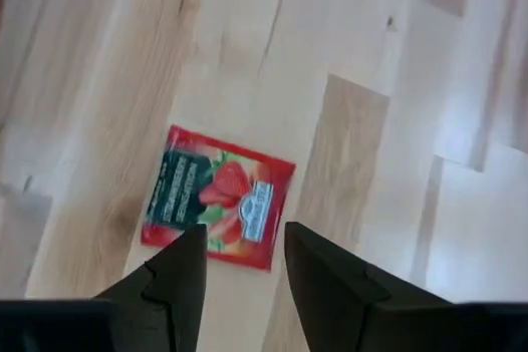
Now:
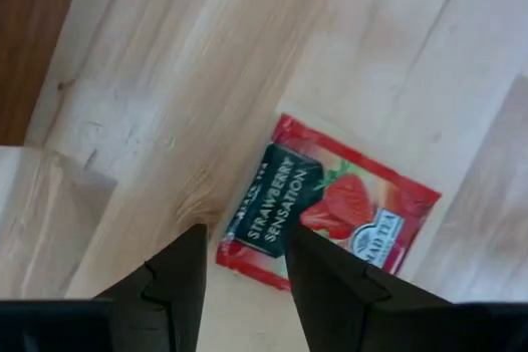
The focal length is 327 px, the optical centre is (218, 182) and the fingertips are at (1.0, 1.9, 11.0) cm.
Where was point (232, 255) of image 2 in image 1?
[152, 235]
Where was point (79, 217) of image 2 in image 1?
[25, 229]
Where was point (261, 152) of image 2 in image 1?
[160, 156]
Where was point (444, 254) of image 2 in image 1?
[308, 208]
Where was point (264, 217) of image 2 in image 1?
[172, 202]
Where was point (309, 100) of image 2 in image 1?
[190, 113]
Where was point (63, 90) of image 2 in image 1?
out of view
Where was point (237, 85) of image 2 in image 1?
[134, 110]
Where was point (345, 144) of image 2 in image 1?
[222, 140]
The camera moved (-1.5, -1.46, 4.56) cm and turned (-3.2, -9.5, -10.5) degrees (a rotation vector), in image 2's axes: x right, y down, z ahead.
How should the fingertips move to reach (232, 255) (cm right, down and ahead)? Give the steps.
Match in image 1: (152, 235)
Lens distortion: small
Without the rotation = (152, 235) rotated by (3.2, 9.5, 10.5) degrees = (200, 208)
Parallax in y = 208 - 255 = -47 px
Pixels from centre = 208 - 182 = 26 px
Depth = (focal length · move down - pixels from centre · move ahead) / parallax = (327 · (-1.46) - 26 · 4.56) / (-47) = (-477.42 - 118.56) / (-47) = -595.98 / (-47) = 12.7 cm
Right of the camera = (x - centre x) · depth / focal length = (232 - 218) · 12.7 / 327 = 0.5 cm
Down from the camera = (y - centre y) · depth / focal length = (255 - 182) · 12.7 / 327 = 2.8 cm
From the fingertips = (right, down, depth) - fingertips = (0.5, 2.8, 12.7) - (1.0, 1.9, 11.0) = (-0.5, 0.9, 1.7) cm
Between the fingers? maybe
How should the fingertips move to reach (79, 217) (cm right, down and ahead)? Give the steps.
Match in image 1: (25, 229)
Lens distortion: small
Without the rotation = (25, 229) rotated by (3.2, 9.5, 10.5) degrees = (89, 179)
Parallax in y = 179 - 217 = -38 px
Pixels from centre = 179 - 182 = -3 px
Depth = (focal length · move down - pixels from centre · move ahead) / parallax = (327 · (-1.46) - (-3) · 4.56) / (-38) = (-477.42 - (-13.68)) / (-38) = -463.74 / (-38) = 12.2 cm
Right of the camera = (x - centre x) · depth / focal length = (79 - 218) · 12.2 / 327 = -5.2 cm
Down from the camera = (y - centre y) · depth / focal length = (217 - 182) · 12.2 / 327 = 1.3 cm
From the fingertips = (right, down, depth) - fingertips = (-5.2, 1.3, 12.2) - (1.0, 1.9, 11.0) = (-6.2, -0.6, 1.2) cm
Between the fingers? no
